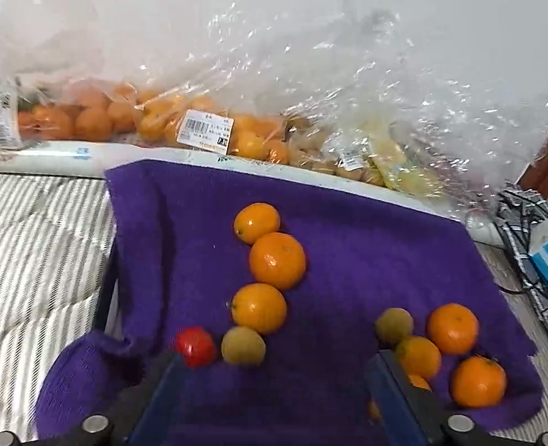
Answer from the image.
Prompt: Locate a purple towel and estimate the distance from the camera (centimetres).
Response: 362,237, 31.8 cm

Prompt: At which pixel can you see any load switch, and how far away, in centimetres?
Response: I can't tell, because I don't see any load switch.

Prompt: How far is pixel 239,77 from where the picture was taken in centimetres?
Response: It's roughly 34.4 cm from the lens.

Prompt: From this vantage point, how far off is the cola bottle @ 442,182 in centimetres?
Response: This image doesn't seem to have a cola bottle in it.

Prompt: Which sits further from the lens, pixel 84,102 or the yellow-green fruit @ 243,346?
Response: That's pixel 84,102.

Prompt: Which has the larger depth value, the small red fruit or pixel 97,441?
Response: The small red fruit.

